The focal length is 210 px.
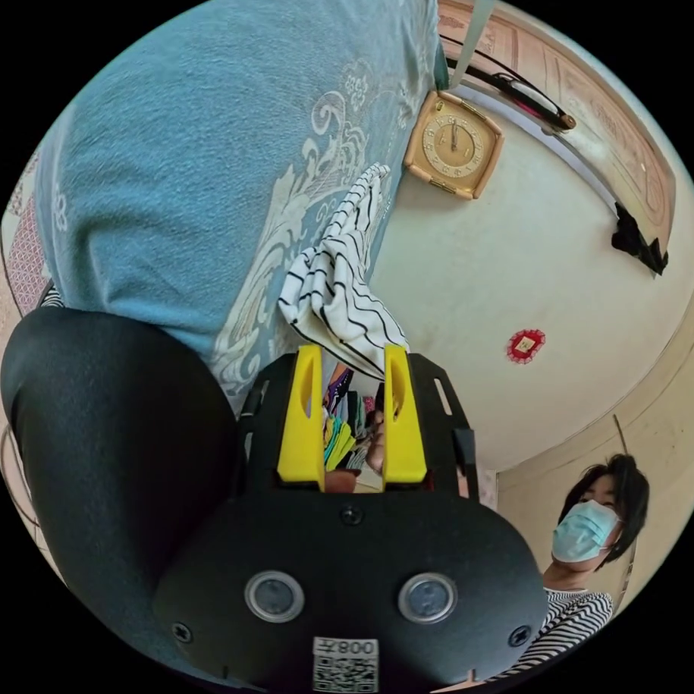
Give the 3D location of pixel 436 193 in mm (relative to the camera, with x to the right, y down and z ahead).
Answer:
(571, -994, 1101)

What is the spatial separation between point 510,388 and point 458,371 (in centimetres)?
75.3

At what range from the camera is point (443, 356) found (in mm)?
1983

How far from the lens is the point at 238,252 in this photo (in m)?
0.13

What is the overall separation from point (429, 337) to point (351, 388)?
1152 millimetres

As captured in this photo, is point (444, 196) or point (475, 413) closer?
point (444, 196)

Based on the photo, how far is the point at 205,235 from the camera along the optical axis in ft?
0.32

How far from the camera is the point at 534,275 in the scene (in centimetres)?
122.3

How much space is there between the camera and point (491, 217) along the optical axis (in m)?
1.09

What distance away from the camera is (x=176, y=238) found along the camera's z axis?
85mm

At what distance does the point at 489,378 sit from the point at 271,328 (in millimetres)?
2445

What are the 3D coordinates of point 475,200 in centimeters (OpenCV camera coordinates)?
(82.9, -96.5, 105.0)

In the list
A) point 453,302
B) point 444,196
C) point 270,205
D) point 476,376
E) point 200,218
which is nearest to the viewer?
point 200,218

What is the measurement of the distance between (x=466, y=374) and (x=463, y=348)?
0.37 metres

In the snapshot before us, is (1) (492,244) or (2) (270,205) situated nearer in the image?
(2) (270,205)

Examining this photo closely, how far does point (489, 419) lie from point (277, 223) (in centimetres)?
325.2

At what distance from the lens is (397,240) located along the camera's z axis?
4.524 feet

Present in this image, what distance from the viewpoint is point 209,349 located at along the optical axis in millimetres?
149

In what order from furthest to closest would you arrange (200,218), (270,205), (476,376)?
(476,376) > (270,205) > (200,218)

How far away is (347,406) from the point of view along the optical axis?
7.758 ft

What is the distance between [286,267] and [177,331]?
5.41 inches

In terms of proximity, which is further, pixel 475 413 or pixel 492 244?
pixel 475 413

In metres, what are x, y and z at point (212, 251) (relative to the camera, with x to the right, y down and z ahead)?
(-0.082, -0.059, 0.108)
